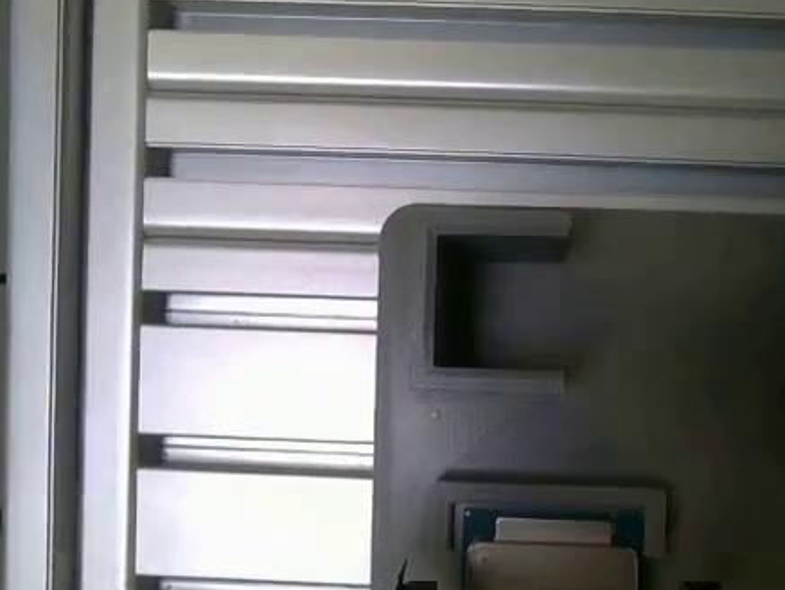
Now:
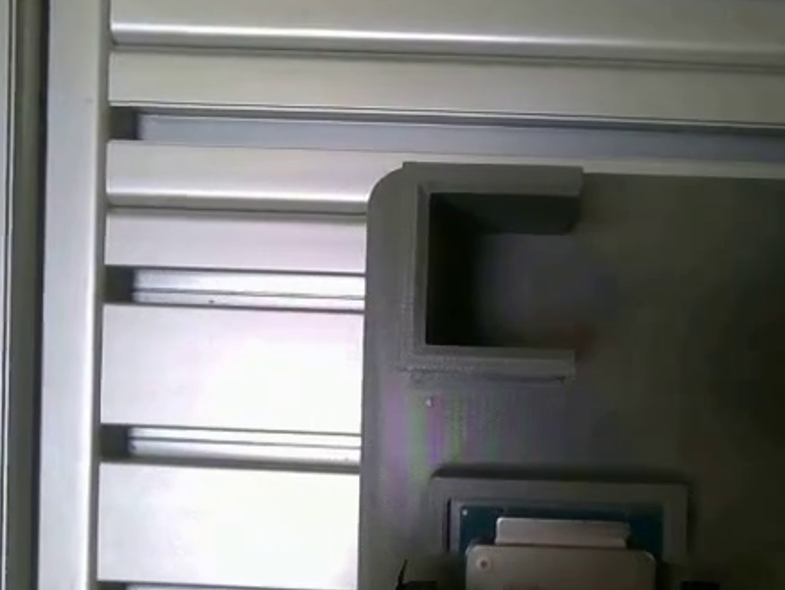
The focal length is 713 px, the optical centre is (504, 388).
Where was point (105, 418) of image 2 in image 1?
[142, 428]
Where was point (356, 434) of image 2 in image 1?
[370, 442]
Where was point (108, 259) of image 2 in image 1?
[145, 285]
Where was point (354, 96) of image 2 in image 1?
[367, 137]
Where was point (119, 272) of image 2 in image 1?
[154, 296]
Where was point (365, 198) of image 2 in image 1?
[376, 230]
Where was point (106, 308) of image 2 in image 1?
[143, 329]
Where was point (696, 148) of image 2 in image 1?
[676, 184]
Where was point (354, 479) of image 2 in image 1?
[368, 483]
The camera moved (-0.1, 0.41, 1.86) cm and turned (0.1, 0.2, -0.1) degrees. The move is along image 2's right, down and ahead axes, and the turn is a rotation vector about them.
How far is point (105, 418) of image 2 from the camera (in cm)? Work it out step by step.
In image 1: (142, 428)
Lens distortion: small
Without the rotation = (142, 428) rotated by (-0.1, -0.2, 0.1) degrees = (139, 429)
Shift in x = 139 − 105 = 34 px
Pixels from centre = 139 − 504 = -365 px
Depth = (focal length × move right − pixels from centre × move ahead) ÷ shift = (713 × (-0.1) − (-365) × 1.86) ÷ 34 = (-71.3 − (-678.9)) ÷ 34 = 607.6 ÷ 34 = 17.9 cm
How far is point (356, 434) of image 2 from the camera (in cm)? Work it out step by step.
In image 1: (370, 442)
Lens distortion: small
Without the rotation = (370, 442) rotated by (-0.1, -0.2, 0.1) degrees = (367, 443)
Shift in x = 367 − 356 = 11 px
Pixels from centre = 367 − 504 = -137 px
Depth = (focal length × move right − pixels from centre × move ahead) ÷ shift = (713 × (-0.1) − (-137) × 1.86) ÷ 11 = (-71.3 − (-254.82)) ÷ 11 = 183.52 ÷ 11 = 16.7 cm
